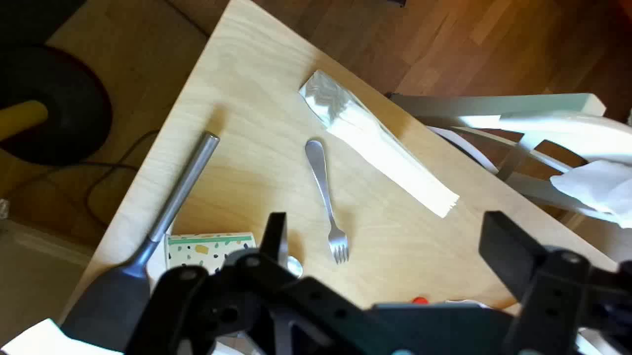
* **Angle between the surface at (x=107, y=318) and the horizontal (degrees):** 30 deg
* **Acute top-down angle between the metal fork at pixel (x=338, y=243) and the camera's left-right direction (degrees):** 77 deg
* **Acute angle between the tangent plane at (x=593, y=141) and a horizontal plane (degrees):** 62 deg
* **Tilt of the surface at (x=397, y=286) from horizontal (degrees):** 0 deg
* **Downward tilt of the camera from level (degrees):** 65 deg
